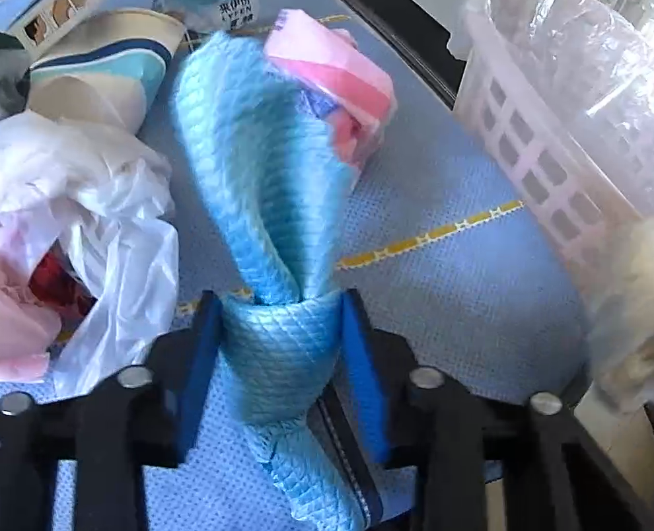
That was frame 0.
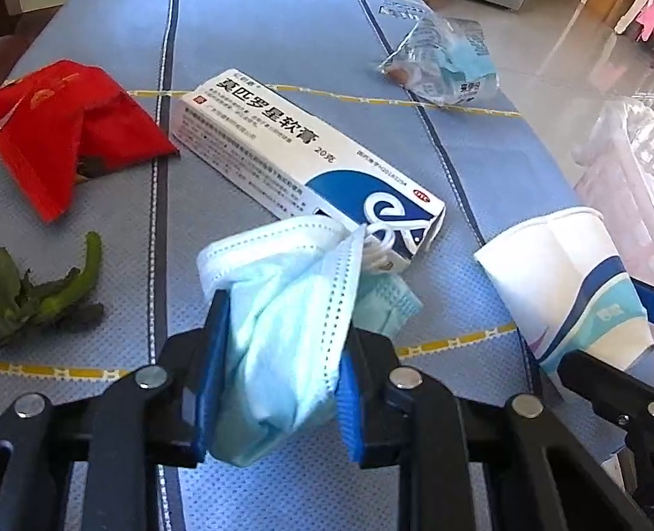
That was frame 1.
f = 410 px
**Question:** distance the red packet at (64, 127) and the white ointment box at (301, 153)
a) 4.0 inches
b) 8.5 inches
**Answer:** a) 4.0 inches

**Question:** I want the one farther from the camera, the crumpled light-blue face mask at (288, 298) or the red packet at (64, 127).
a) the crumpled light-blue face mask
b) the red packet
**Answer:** b) the red packet

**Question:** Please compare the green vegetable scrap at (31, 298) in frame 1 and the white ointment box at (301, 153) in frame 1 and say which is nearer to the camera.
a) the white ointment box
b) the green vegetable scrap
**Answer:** b) the green vegetable scrap

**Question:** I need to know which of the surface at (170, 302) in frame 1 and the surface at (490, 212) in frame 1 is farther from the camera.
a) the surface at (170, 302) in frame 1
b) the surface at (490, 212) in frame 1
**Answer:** b) the surface at (490, 212) in frame 1

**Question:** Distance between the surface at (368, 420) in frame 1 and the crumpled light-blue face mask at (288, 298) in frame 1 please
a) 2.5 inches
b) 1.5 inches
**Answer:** b) 1.5 inches

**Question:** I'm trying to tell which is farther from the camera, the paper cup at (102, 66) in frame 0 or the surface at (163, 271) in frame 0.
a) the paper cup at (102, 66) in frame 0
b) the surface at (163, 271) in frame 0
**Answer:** a) the paper cup at (102, 66) in frame 0

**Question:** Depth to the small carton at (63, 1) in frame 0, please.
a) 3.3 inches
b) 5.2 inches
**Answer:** b) 5.2 inches

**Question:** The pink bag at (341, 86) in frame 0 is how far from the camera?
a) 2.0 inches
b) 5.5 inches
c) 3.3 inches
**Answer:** b) 5.5 inches

